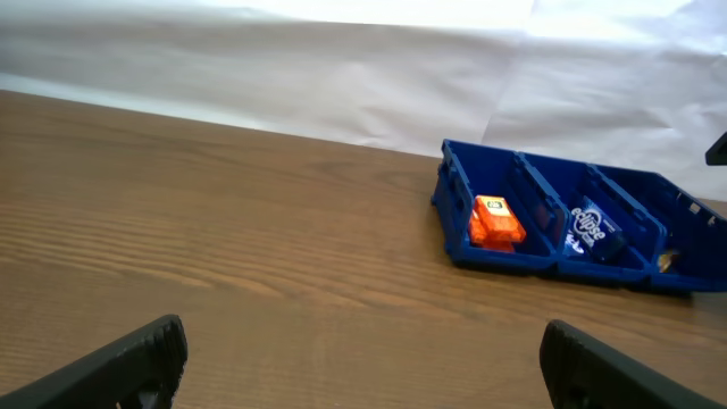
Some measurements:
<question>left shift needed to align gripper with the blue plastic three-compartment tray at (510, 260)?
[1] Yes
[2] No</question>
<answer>2</answer>
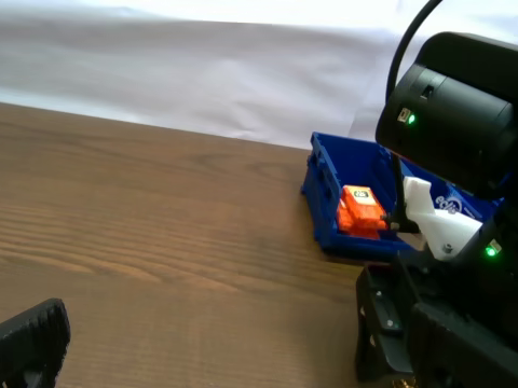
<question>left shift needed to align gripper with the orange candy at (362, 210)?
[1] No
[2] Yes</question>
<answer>1</answer>
